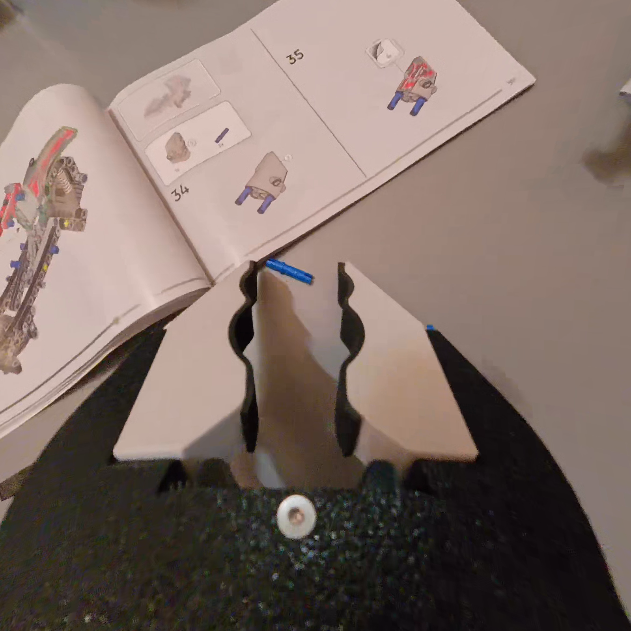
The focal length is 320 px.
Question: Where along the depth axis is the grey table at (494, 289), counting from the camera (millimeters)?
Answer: 156 millimeters

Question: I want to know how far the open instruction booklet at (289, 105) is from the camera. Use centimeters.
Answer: 16.8 centimeters

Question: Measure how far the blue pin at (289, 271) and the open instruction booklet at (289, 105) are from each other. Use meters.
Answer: 0.094 meters

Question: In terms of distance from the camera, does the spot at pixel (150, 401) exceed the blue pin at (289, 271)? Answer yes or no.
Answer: No

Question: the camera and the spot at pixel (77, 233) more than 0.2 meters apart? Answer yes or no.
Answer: No

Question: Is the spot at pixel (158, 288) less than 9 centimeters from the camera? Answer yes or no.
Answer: No

